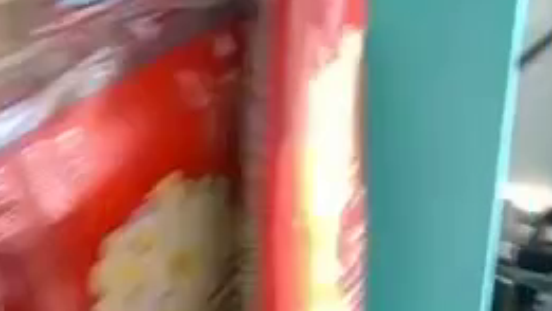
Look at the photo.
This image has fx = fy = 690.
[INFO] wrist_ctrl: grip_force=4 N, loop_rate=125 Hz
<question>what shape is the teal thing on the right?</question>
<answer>It's a tall, flat panel with straight edges.</answer>
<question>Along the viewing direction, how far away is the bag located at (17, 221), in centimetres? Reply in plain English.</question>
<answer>The bag located at (17, 221) appears at a camera distance of 10.9cm.</answer>
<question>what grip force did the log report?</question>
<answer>4 N</answer>
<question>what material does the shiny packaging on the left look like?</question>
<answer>glossy plastic film</answer>
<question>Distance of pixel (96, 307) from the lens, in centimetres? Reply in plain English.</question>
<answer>Along the camera's viewing axis, pixel (96, 307) is 11.9cm out.</answer>
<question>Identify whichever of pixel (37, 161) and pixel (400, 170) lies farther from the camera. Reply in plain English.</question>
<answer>Comparing pixel (37, 161) with pixel (400, 170), the object at greater depth is pixel (400, 170).</answer>
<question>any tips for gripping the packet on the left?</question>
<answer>grip gently, avoid crushing it</answer>
